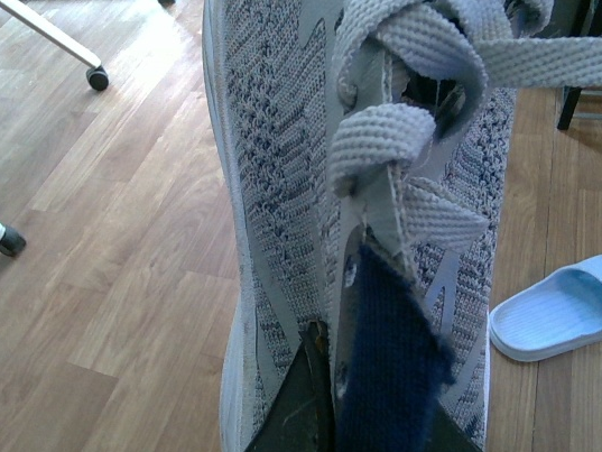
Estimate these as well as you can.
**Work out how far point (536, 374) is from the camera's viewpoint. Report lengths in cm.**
57.7 cm.

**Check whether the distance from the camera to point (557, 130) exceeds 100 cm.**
No.

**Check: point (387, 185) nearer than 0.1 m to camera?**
Yes.

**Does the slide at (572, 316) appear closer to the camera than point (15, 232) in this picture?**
Yes.

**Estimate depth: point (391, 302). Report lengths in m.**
0.060 m.

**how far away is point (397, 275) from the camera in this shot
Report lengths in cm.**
6.1 cm.

